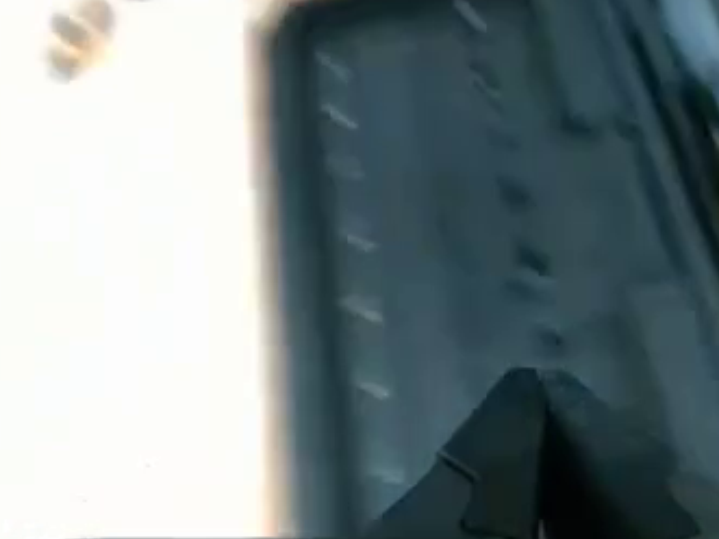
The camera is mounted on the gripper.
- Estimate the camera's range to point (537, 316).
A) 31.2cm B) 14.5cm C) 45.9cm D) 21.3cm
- B
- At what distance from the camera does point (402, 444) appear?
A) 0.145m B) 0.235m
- A
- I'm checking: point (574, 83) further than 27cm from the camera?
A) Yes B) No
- B
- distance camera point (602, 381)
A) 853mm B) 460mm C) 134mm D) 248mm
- C
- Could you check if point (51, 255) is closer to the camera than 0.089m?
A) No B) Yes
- A
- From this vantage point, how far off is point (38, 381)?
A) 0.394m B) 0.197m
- B
